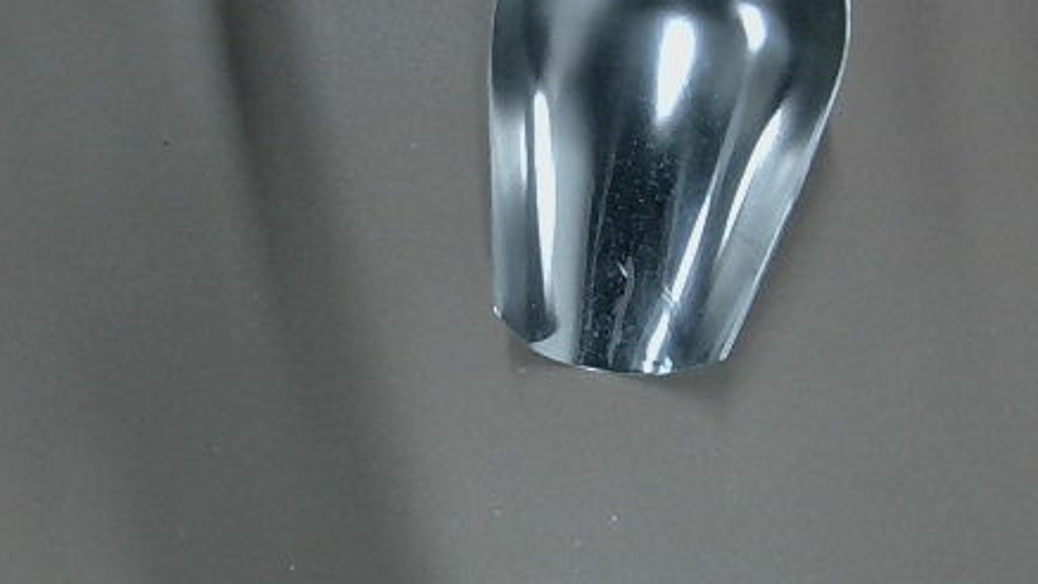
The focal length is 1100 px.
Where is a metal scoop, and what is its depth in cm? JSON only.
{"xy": [666, 160], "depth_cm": 31.4}
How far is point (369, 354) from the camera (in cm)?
34.2
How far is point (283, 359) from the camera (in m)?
0.343
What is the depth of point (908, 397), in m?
0.336
